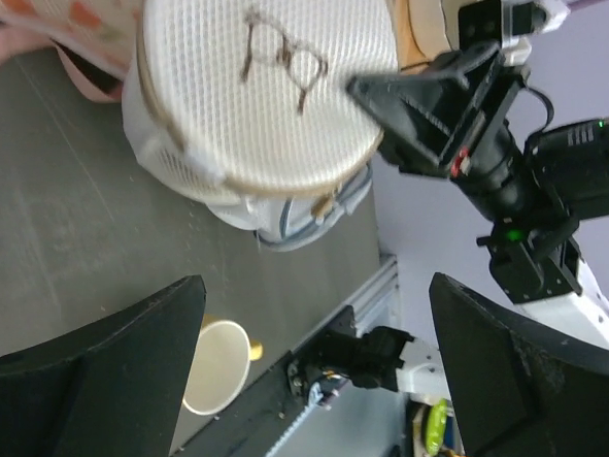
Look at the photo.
Q1. Compute the norm of the vector from the point at column 64, row 303 to the point at column 55, row 356. Report lengths in cm. Format: JSON
A1. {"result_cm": 31.1}

Q2. How far back from the lens is the point at column 64, row 303? Report lengths in cm. Format: JSON
A2. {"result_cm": 34.1}

Q3. How much further away from here is the point at column 86, row 294 than the point at column 523, row 396? Report lengths in cm. Format: JSON
A3. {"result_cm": 27.7}

